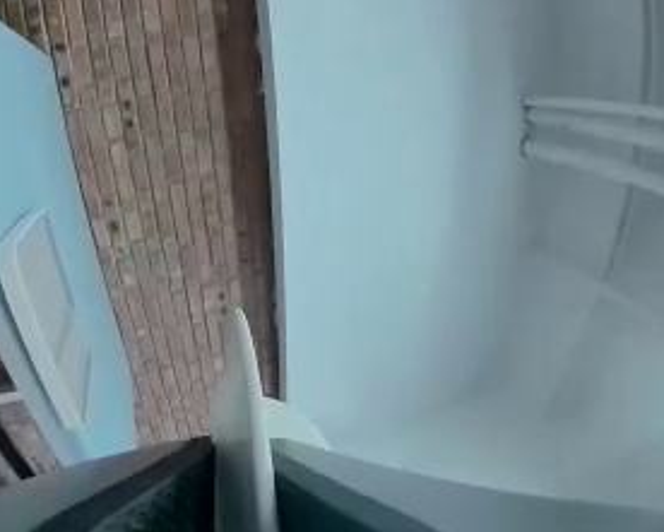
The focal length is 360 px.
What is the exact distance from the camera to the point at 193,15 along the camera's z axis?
0.998 meters

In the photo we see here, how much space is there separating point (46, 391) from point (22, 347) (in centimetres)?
7.6

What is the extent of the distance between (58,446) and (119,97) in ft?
3.404

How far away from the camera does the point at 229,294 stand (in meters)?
1.484

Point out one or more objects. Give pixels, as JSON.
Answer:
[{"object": "plate", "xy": [251, 513]}]

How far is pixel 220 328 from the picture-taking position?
1527 millimetres

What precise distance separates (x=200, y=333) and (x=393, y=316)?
3.098ft

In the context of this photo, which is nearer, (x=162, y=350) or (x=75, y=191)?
(x=75, y=191)

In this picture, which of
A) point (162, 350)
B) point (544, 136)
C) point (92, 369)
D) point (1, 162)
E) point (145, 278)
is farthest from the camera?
point (544, 136)

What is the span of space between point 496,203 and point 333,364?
118.8cm

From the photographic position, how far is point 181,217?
4.077ft

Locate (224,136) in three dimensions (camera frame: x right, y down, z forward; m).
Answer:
(-0.365, -0.472, 1.219)

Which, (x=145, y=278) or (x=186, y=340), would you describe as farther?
(x=186, y=340)

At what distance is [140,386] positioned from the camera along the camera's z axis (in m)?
1.422

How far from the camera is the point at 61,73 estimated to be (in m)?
0.835

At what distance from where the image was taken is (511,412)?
2579 millimetres

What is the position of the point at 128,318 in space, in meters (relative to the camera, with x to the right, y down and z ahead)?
(-0.791, 0.218, 1.274)

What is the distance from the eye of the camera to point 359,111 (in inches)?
51.84
